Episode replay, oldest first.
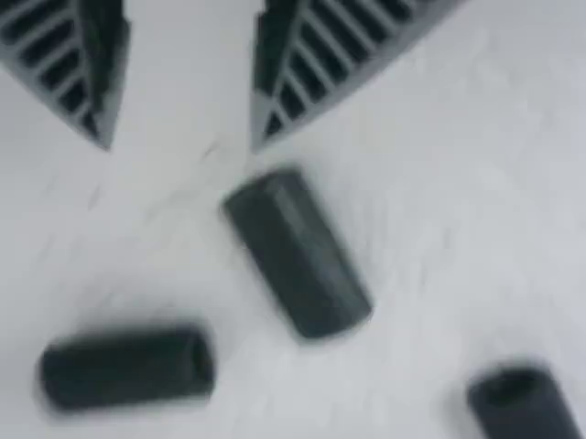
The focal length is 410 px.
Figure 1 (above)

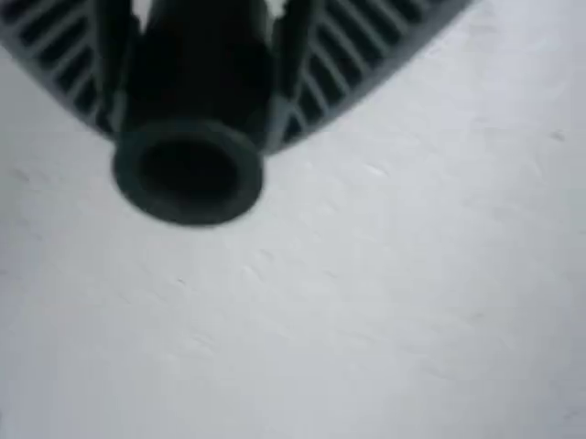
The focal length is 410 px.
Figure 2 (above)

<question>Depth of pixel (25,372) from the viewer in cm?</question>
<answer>27.2 centimetres</answer>
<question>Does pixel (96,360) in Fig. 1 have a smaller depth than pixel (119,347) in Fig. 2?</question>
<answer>Yep</answer>
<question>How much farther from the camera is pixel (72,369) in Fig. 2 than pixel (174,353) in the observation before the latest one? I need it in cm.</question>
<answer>11.2 centimetres</answer>
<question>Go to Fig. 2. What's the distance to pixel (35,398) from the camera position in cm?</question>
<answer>26.4 centimetres</answer>
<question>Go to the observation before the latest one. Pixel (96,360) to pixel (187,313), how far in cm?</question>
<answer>3.8 centimetres</answer>
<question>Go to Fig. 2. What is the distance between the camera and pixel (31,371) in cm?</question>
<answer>27.1 centimetres</answer>
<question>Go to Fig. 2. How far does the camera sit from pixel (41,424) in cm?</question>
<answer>25.8 centimetres</answer>
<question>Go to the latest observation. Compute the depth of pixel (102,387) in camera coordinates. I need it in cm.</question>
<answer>26.0 centimetres</answer>
